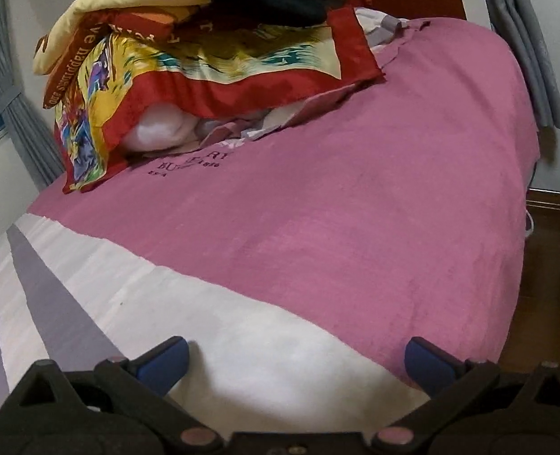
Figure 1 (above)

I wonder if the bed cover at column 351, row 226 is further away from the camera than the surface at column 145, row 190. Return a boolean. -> false
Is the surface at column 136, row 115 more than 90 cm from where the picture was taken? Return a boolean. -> false
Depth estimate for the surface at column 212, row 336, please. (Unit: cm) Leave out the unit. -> 14.1
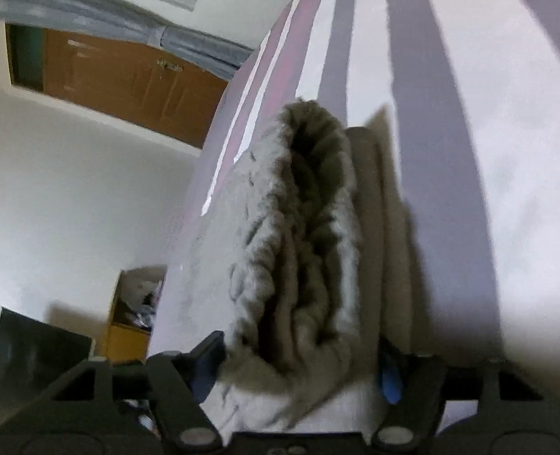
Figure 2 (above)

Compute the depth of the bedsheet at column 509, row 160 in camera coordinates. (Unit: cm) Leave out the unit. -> 10.7
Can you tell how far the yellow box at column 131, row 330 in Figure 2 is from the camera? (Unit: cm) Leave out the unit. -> 153.1
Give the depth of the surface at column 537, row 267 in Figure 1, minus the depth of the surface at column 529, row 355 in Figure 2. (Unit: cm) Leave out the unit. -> 52.9
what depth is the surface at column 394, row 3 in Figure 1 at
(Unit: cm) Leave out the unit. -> 55.0
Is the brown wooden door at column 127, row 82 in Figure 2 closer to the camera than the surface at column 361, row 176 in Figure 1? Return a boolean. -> false
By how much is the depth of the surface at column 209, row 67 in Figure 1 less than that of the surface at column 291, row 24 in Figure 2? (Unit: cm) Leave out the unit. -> 27.8
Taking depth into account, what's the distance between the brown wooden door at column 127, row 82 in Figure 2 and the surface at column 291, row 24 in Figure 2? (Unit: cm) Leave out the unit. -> 158.4
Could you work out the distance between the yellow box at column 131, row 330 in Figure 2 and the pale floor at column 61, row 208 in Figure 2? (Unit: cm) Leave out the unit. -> 101.4
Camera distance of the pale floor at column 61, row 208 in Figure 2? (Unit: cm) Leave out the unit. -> 183.9
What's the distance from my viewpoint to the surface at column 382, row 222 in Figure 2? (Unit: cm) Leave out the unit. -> 14.8
